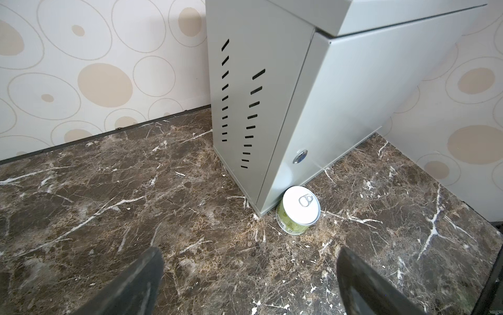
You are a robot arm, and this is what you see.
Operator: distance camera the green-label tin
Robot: roughly 33.9 cm
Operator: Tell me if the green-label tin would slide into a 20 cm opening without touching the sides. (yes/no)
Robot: yes
